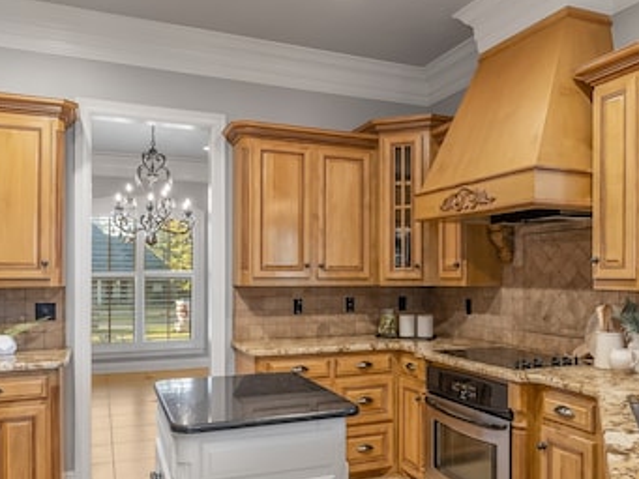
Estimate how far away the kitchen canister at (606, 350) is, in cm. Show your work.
Edge pixels: (607, 331), (607, 369)
Physical size ≈ 18.8 cm
Size in pixels = 369 - 331 = 38 px
Focal length ≈ 580 px
Distance from the camera = focal length * physical size / size in pixels = 580 * 18.8 / 38 = 286.9 cm
